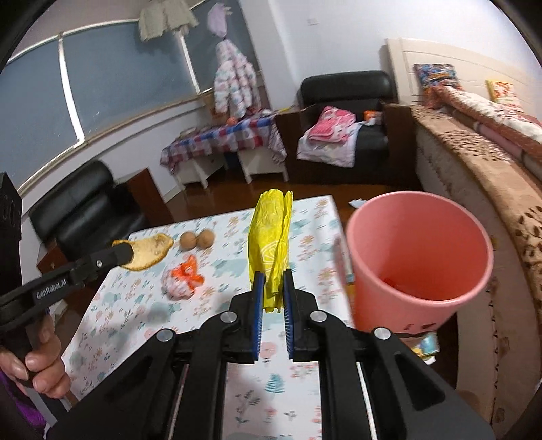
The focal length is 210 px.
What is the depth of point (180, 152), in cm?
180.2
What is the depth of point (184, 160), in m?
1.89
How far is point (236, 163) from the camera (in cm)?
221.3
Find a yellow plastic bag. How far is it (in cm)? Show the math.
Position in the image: (270, 225)
Edges: (248, 249), (288, 251)
Size in pixels = √((288 - 248)² + (251 - 249)²) = 40 px
Actual size ≈ 2.7 cm
Depth = focal length × actual size / size in pixels = 210 × 2.7 / 40 = 14.2 cm
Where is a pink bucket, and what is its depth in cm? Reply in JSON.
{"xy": [422, 254], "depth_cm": 31.8}
